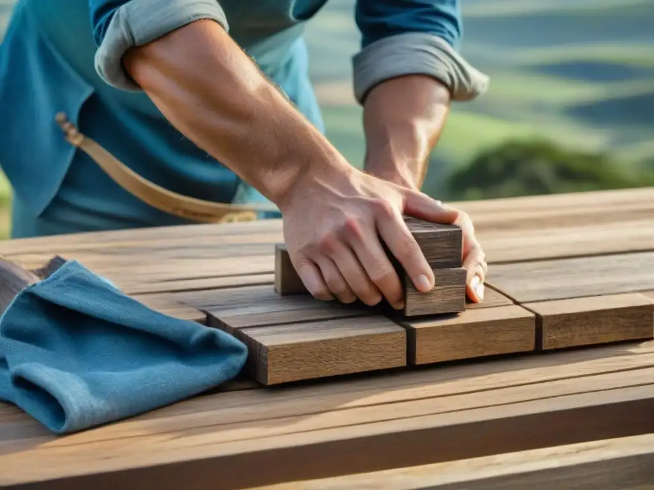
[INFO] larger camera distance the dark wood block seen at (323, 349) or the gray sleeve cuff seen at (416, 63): the gray sleeve cuff
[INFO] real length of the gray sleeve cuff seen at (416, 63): 0.5 ft
